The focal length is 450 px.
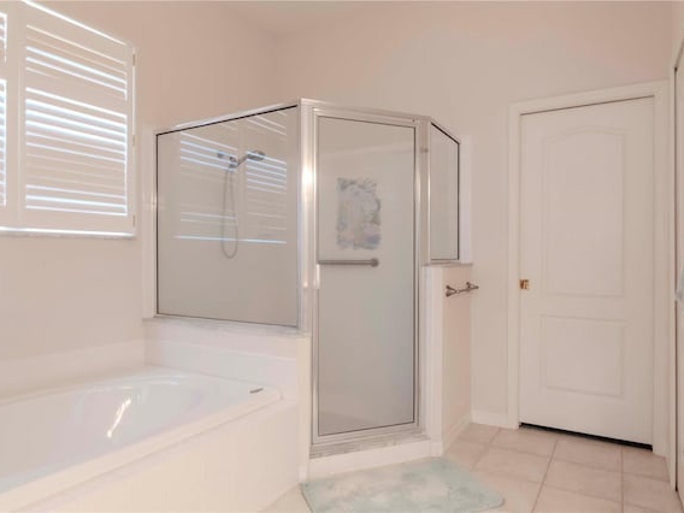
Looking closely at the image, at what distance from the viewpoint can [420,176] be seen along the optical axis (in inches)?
102

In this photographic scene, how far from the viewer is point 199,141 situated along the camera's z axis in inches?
108

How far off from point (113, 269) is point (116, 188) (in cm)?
46

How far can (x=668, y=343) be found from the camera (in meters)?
2.34

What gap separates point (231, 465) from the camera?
1824mm

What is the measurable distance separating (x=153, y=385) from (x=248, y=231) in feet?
3.11

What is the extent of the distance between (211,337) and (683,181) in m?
2.49

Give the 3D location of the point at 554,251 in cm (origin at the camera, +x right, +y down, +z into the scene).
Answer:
(135, -3, 283)

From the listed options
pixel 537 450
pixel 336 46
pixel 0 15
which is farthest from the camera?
pixel 336 46

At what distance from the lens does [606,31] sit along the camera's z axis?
2.63 meters

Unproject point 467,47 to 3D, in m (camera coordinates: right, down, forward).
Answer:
(0.86, -1.42, 3.05)

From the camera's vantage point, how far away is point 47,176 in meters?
2.29

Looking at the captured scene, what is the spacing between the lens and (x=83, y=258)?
96.4 inches

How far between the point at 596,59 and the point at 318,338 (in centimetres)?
233

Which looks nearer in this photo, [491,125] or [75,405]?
[75,405]

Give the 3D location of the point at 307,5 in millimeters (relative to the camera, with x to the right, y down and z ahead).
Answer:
(-255, -1879, 3383)

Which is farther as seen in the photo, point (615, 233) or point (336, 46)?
point (336, 46)

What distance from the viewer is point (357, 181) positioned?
268 cm

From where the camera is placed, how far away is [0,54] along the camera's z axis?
211 centimetres

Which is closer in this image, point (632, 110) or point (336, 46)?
point (632, 110)

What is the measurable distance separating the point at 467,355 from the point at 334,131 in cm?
170

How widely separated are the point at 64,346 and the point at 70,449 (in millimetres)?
557

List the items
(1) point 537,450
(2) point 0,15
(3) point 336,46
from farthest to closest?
(3) point 336,46 > (1) point 537,450 > (2) point 0,15
